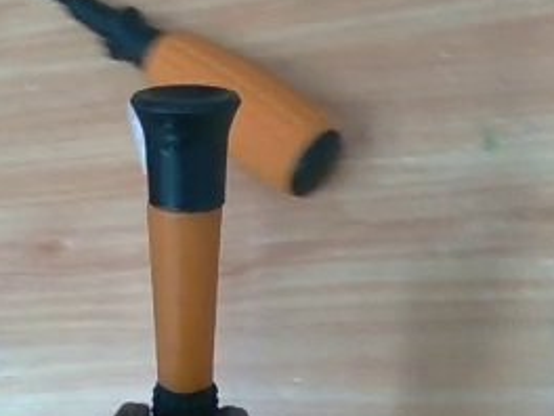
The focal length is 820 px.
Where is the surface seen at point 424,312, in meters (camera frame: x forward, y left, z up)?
(0.233, -0.042, -0.030)

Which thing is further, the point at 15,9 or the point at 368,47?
the point at 15,9

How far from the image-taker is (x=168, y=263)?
12.7 centimetres

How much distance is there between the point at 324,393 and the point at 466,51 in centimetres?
10.7

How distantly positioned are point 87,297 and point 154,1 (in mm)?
100

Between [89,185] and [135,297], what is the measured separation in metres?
0.041

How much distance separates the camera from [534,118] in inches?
9.31

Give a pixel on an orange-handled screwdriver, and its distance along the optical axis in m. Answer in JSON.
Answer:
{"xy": [221, 122], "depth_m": 0.120}

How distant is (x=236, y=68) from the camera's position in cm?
24.0

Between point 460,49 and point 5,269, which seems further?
point 5,269

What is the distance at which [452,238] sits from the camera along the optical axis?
236 mm

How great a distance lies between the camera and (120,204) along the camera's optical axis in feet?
0.874

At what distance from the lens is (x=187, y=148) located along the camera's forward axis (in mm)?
118

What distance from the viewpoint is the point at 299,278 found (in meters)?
0.245

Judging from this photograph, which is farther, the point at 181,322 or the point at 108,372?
the point at 108,372

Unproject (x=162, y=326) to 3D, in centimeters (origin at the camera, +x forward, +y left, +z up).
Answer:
(13.2, 1.9, -1.9)

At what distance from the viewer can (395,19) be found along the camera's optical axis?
25.4 cm

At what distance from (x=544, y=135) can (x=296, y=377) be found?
9.7cm
